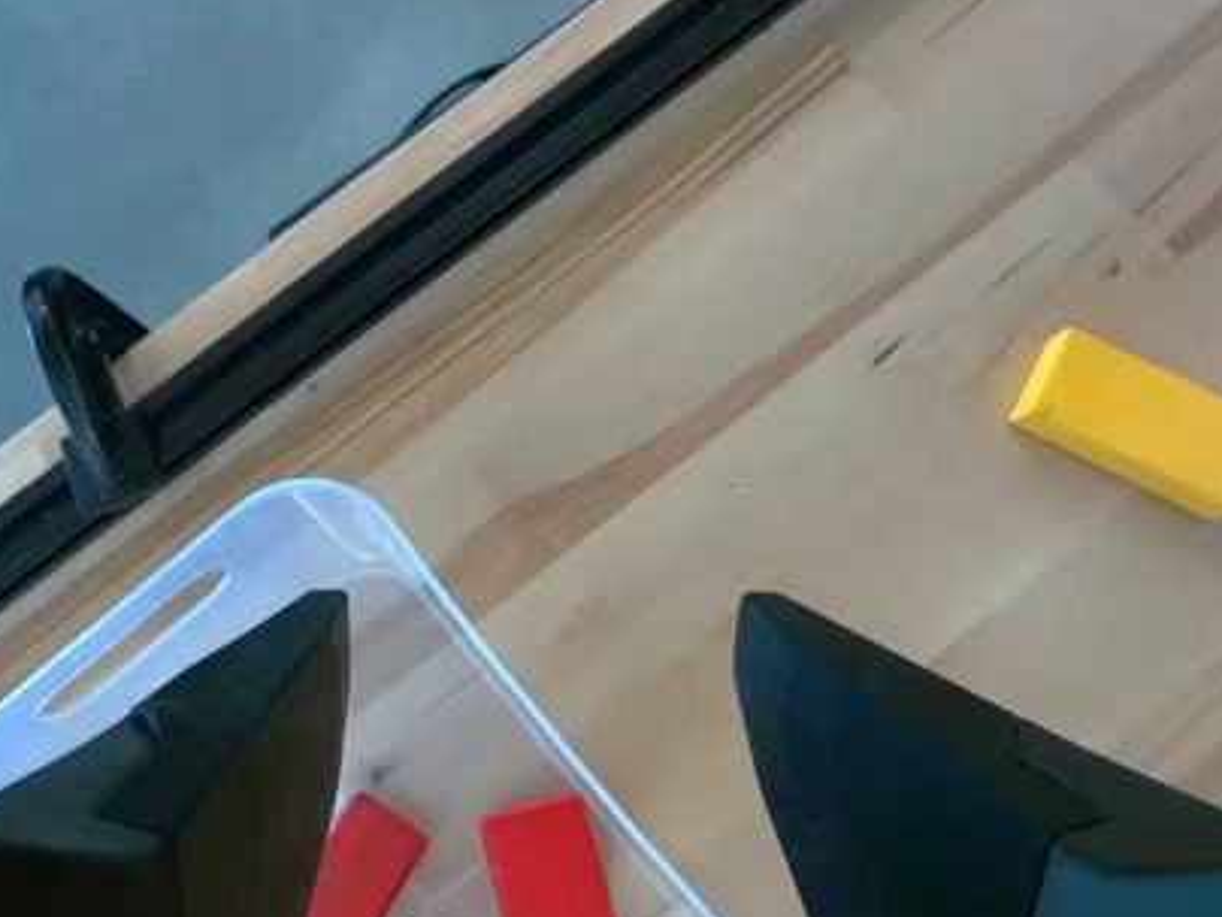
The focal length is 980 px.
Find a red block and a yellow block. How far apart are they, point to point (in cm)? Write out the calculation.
Red block: pixel (539, 845), depth ~ 26.4 cm
Yellow block: pixel (1111, 407), depth ~ 27.5 cm
Offset in the image plane ~ 20.2 cm
Depth offset = 27.5 - 26.4 = 1.1 cm
Straight-line distance = sqrt(offset in the image plane**2 + depth offset**2) = sqrt(20.2**2 + 1.1**2) = 20.2 cm
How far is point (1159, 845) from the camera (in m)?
0.058
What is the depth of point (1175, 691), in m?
0.272
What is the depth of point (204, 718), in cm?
7.3
